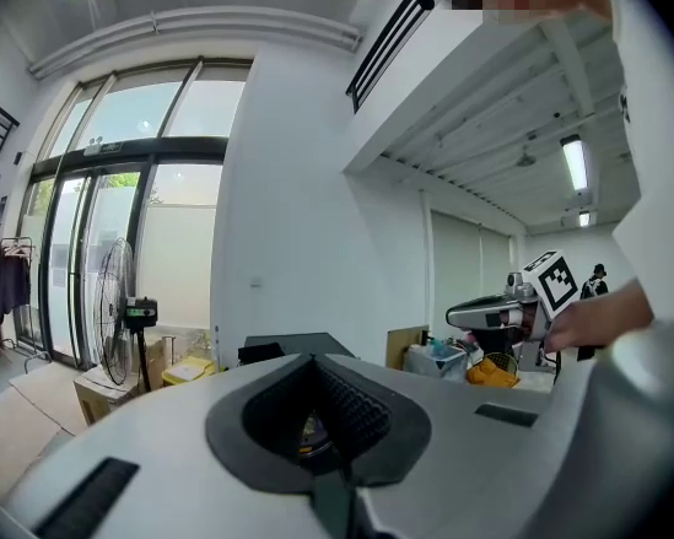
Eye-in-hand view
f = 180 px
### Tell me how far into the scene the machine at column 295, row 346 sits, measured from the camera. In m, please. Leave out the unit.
1.05

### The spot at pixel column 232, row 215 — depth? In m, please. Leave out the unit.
1.36

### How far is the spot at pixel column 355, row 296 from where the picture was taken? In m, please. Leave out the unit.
1.77

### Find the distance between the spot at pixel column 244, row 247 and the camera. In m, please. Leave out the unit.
1.40

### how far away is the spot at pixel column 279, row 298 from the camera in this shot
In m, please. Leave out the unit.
1.49

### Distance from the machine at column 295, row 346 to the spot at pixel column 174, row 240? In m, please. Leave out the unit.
1.56

